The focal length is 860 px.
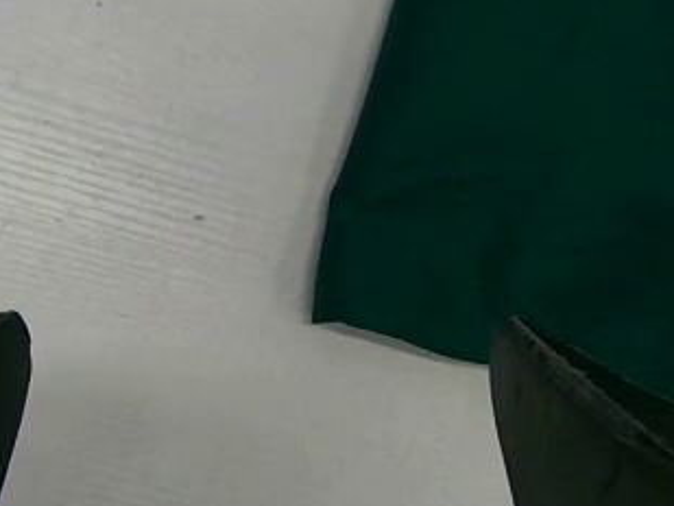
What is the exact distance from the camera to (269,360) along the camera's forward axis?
1.099ft

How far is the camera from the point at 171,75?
0.324m

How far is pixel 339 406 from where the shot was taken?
34.5 cm

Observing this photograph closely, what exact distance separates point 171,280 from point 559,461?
0.228 metres

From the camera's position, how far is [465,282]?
35.4cm

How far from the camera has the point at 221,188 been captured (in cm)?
33.0

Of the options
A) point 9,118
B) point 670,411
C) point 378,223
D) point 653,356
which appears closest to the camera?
point 670,411

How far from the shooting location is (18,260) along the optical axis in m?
0.304

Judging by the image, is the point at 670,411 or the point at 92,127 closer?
the point at 670,411

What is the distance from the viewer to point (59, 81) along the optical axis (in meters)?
0.310

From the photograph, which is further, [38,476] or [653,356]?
[653,356]

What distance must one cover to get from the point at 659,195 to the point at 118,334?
23.5cm

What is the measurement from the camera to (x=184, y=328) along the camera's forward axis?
324 millimetres

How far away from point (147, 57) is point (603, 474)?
0.264 metres

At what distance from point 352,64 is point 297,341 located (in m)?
0.114

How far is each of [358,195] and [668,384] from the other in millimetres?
168

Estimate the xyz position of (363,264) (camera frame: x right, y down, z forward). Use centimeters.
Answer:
(1.0, 0.5, 34.1)

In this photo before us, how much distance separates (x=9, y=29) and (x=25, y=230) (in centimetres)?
7.3

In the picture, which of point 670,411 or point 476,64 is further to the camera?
point 476,64

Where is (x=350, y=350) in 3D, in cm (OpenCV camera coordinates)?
(0.5, 3.9, 34.7)

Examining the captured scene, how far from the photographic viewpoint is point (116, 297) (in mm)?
315

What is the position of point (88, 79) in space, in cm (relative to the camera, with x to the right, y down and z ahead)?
(-9.3, -6.4, 31.3)

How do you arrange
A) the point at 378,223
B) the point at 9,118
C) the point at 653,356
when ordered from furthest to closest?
1. the point at 653,356
2. the point at 378,223
3. the point at 9,118
